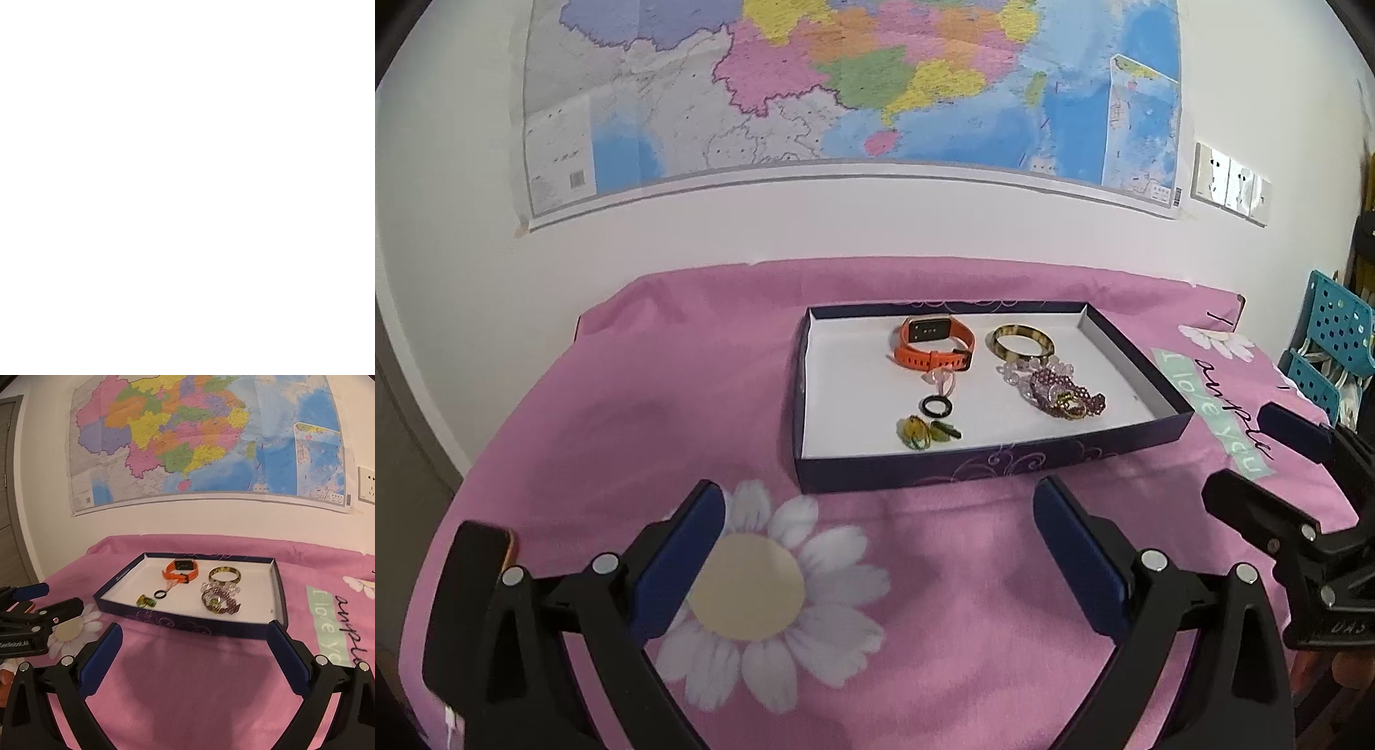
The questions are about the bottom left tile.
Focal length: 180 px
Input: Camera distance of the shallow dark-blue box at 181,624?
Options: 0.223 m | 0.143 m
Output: 0.223 m
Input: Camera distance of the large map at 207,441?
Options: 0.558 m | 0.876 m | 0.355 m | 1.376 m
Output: 0.355 m
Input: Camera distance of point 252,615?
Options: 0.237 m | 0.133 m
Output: 0.237 m
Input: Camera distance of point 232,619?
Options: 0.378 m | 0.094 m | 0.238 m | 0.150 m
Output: 0.238 m
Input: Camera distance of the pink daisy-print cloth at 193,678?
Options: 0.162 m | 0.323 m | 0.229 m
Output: 0.162 m
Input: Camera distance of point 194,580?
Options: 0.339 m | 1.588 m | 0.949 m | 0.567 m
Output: 0.339 m
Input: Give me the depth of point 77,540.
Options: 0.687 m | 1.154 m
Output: 0.687 m
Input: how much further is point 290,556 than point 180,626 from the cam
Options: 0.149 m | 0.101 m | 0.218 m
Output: 0.149 m
